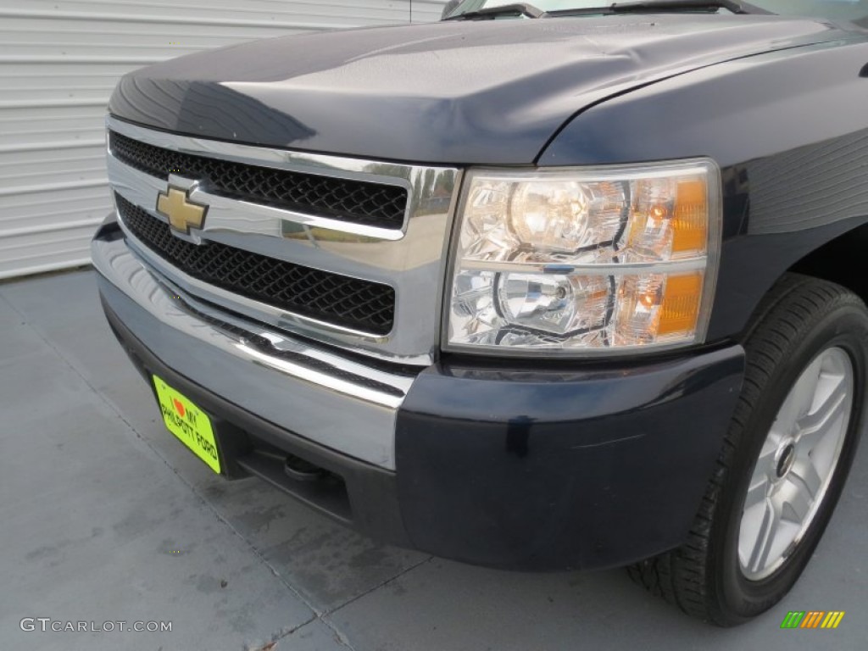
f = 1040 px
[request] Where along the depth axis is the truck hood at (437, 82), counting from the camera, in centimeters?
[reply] 207.7
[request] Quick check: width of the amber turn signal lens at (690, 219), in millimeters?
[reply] 67
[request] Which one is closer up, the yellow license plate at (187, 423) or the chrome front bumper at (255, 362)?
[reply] chrome front bumper
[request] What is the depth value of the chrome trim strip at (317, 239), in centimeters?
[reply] 214.4
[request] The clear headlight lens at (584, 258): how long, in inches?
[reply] 20.2
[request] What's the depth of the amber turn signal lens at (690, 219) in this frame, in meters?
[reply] 1.961
